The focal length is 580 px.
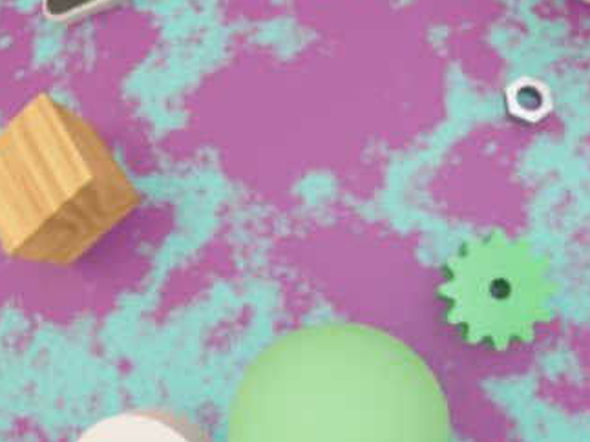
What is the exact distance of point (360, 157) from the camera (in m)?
0.212

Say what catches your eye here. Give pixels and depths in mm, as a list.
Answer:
- nut (532, 90): 202 mm
- ball (338, 431): 134 mm
- gear (475, 289): 175 mm
- cube (50, 183): 186 mm

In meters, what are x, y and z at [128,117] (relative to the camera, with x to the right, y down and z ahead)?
(-0.068, -0.043, 0.231)

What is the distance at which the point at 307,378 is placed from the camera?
0.143 m

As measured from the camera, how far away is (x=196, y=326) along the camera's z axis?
0.212 m

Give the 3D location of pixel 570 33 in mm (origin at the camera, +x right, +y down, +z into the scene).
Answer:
(107, -79, 208)

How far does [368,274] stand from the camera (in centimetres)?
20.4

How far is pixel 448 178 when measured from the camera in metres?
0.206

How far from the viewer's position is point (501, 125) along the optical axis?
20.6 cm

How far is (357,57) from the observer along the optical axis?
21.9 cm

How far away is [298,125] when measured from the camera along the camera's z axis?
0.218m
